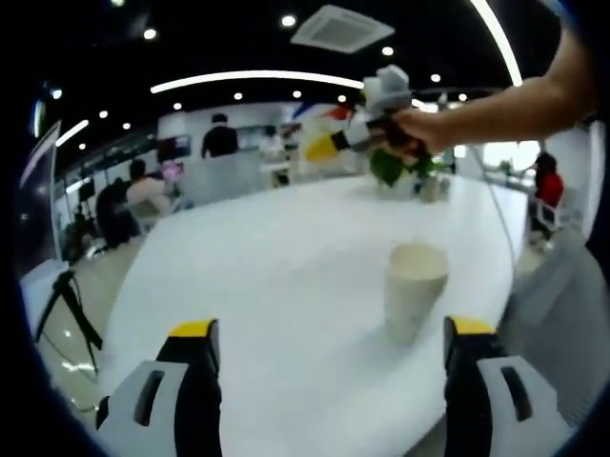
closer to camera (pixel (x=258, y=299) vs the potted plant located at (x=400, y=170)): pixel (x=258, y=299)
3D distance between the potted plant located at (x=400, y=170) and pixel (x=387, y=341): 28.8 inches
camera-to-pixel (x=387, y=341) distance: 8.8 inches
